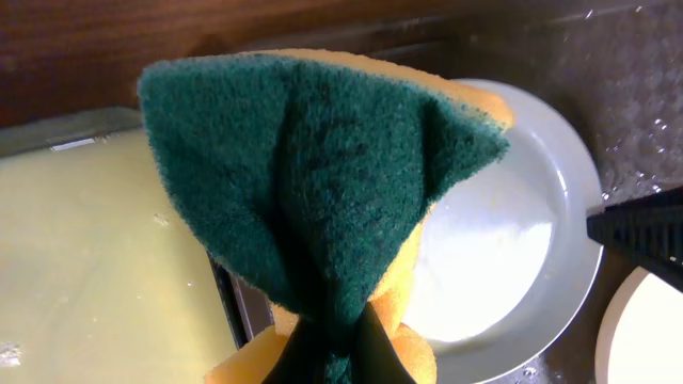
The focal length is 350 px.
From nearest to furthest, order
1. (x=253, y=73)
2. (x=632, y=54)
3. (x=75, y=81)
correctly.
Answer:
(x=253, y=73)
(x=75, y=81)
(x=632, y=54)

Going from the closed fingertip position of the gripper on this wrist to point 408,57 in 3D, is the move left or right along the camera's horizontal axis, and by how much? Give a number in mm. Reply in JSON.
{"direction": "right", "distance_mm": 40}

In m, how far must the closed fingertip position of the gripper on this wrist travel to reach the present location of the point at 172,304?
0.15

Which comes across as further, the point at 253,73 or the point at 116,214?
the point at 116,214

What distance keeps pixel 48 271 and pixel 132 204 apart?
6.1 centimetres

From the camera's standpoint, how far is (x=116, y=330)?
203 millimetres

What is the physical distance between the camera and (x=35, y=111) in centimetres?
18.4

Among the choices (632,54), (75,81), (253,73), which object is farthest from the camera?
(632,54)

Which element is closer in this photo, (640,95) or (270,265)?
(270,265)

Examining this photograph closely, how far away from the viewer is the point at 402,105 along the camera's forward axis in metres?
0.08

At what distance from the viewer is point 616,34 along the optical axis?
0.22 meters

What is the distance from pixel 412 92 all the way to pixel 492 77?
0.547 ft

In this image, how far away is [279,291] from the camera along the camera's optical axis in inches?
3.13

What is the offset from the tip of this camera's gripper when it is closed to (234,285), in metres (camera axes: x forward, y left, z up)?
(0.108, 0.063, -0.021)

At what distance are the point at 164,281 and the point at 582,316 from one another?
284mm

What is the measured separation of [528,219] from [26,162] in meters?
0.30

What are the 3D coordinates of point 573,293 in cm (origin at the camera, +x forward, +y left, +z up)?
(24.1, -16.2, -7.1)

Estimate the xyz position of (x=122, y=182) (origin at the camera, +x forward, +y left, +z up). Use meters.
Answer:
(0.192, 0.124, 0.006)

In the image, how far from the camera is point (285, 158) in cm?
7.7

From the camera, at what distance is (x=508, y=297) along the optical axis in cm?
23.6

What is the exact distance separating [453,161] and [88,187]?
201mm

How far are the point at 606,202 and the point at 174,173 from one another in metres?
0.27

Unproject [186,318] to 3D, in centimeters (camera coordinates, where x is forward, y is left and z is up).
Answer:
(20.8, 9.4, -7.6)

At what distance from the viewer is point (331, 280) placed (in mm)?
78

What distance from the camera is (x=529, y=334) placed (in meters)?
0.24

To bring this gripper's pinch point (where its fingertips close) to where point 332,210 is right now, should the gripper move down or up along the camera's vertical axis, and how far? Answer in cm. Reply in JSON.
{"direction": "up", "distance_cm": 3.0}

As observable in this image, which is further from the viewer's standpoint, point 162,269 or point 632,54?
point 632,54
